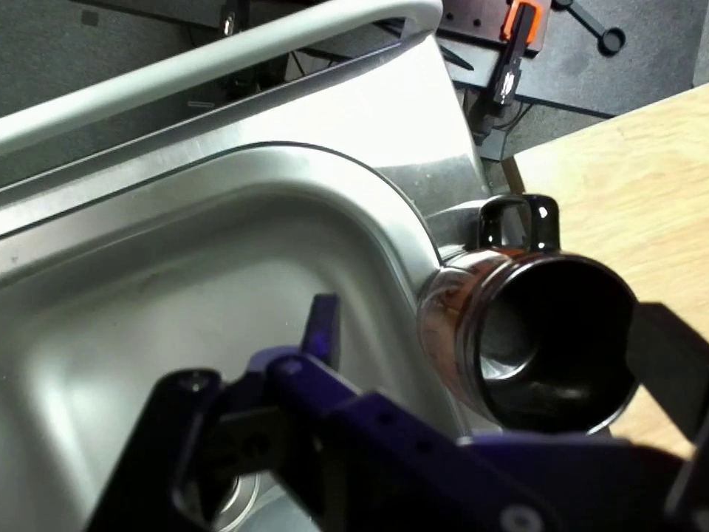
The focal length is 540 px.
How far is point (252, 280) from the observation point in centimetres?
48.4

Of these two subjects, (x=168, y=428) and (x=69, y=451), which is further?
(x=69, y=451)

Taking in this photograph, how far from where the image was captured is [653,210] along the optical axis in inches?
13.98

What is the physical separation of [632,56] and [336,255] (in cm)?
34.9

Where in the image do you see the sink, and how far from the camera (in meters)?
(154, 318), 0.480 meters

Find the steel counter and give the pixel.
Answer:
(405, 104)

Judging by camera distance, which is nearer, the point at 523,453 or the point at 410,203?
the point at 523,453

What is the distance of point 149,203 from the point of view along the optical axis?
1.137 feet

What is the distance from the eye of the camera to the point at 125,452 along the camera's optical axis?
0.298 ft

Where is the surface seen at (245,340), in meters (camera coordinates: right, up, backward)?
(-0.097, -0.067, -0.486)

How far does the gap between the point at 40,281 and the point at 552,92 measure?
0.475m

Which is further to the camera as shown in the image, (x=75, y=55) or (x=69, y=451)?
(x=75, y=55)

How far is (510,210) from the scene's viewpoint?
0.314 meters

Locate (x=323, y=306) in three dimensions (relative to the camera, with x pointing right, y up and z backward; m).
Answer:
(-0.008, -0.011, -0.147)

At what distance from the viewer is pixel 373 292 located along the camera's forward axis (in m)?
0.443

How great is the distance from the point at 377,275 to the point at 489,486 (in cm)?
33.7

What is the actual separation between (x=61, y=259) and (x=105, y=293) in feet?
0.400

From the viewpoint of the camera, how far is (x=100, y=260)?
0.444m

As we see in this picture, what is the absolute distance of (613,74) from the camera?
51.8cm
